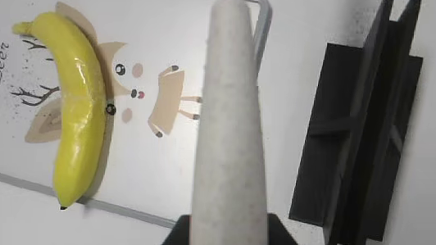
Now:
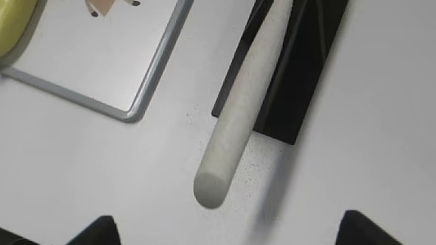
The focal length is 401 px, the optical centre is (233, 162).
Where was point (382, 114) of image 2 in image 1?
out of view
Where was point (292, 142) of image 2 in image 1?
[381, 239]
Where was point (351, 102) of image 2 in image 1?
out of view
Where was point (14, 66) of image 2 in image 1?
[95, 198]
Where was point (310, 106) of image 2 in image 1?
[393, 198]
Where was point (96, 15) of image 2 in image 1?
[160, 135]
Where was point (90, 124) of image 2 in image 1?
hidden
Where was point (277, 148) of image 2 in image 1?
out of view
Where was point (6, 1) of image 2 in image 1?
[77, 147]
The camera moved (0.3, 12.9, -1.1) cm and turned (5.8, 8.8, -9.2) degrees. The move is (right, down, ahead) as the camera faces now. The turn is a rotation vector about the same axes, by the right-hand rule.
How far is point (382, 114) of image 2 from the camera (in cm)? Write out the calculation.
Match in image 1: out of view, so can't triangulate
Depth by eye ≈ 34.9 cm
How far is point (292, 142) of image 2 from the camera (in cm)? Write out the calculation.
Match in image 1: (381, 239)
Lens distortion: small
Without the rotation = (381, 239) rotated by (-5.8, -8.8, 9.2) degrees = (301, 296)
Parallax in y = 296 − 142 = 154 px
Pixels from centre = 296 − 162 = 134 px
Depth = (focal length × move down − pixels from centre × move ahead) / parallax = (401 × 12.9 − 134 × (-1.1)) / 154 = (5172.9 − (-147.4)) / 154 = 5320.3 / 154 = 34.5 cm
